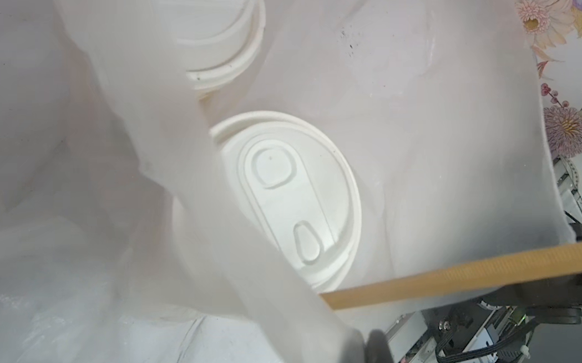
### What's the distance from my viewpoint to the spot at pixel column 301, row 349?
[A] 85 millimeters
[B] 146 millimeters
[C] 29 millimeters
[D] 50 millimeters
[A]

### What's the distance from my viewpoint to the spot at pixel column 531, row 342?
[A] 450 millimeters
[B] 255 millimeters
[A]

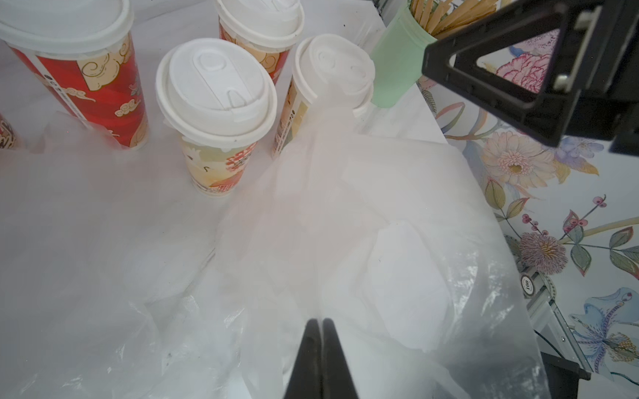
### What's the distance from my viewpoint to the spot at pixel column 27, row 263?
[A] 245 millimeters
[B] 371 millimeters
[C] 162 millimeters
[A]

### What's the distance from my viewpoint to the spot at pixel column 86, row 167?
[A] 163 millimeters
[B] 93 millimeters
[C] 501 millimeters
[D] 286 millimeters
[D]

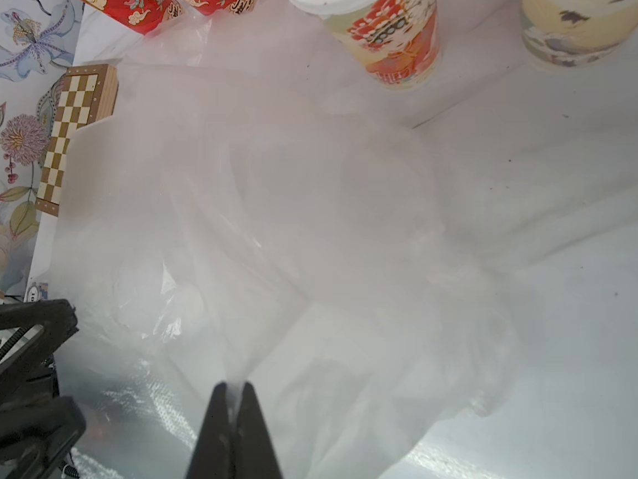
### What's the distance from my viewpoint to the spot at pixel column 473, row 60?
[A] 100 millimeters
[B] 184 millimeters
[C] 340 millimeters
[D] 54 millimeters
[C]

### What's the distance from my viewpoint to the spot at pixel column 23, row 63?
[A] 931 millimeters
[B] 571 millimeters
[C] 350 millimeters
[B]

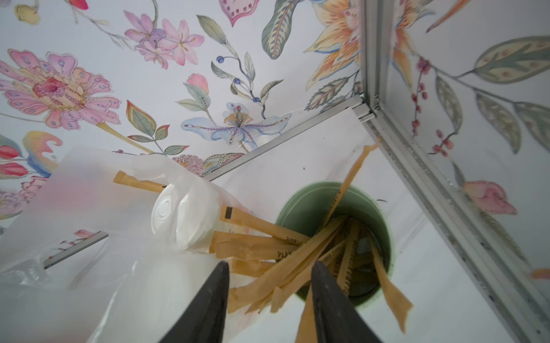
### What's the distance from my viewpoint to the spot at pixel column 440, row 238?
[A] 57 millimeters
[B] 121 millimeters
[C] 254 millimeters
[C]

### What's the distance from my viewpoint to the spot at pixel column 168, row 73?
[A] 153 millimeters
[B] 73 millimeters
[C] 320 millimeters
[C]

